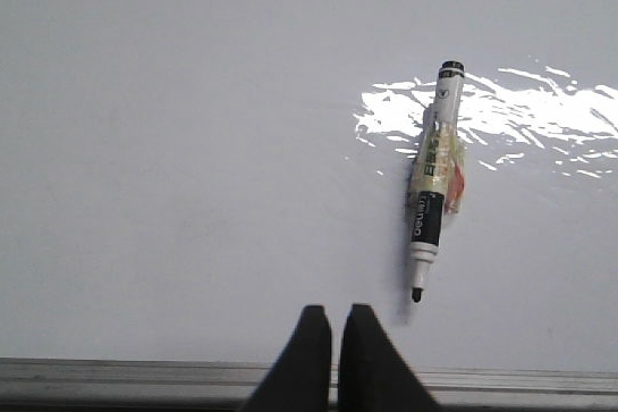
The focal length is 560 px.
Does the whiteboard located at (146, 140) sit on the left-hand side of the gripper in this picture? (Y/N) Answer: Y
To get my fingers lined up with the marker located at (433, 181), which way and how far do I move sideways? Answer: Right: 5.4 cm
How far should I advance the hand so its fingertips are level with the whiteboard located at (146, 140)? Answer: Approx. 21.7 cm
remaining fingertip advance to the marker located at (433, 181)? Answer: Approx. 18.2 cm
